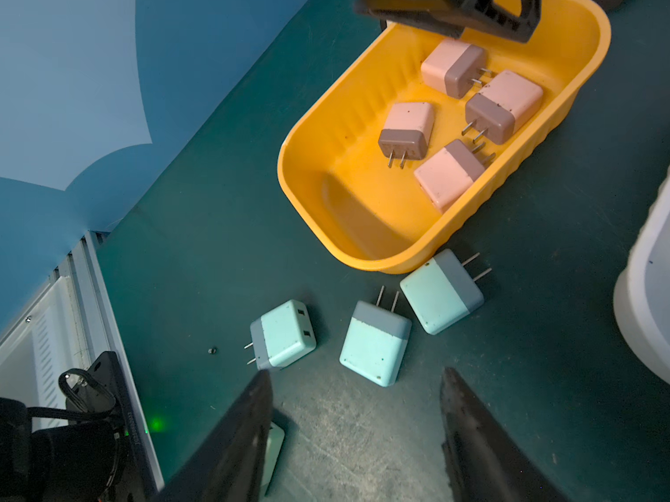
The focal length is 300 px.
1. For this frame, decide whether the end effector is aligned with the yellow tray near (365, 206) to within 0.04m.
yep
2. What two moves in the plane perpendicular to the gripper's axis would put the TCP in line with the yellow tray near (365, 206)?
0.010m right; 0.026m down
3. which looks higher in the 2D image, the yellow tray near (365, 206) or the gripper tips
the yellow tray near (365, 206)
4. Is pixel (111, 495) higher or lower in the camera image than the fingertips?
lower
